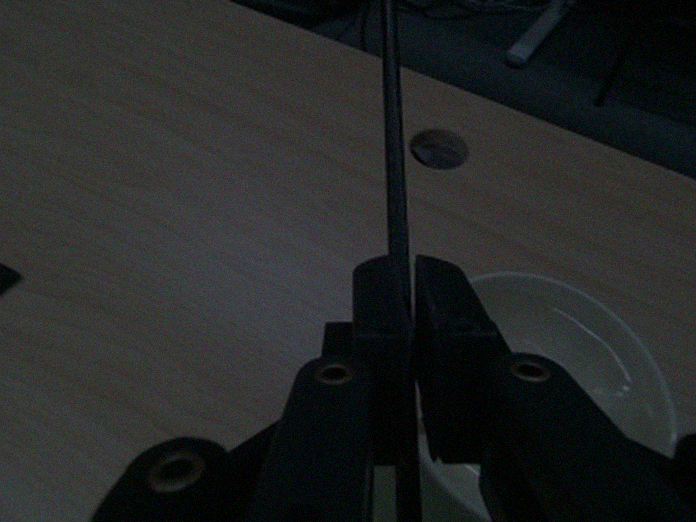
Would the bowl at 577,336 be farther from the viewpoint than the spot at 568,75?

Nope

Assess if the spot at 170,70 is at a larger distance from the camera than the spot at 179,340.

Yep

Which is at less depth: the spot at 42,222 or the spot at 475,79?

The spot at 42,222

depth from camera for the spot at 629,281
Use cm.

~32.0 cm

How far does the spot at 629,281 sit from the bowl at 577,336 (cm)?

~11.1 cm

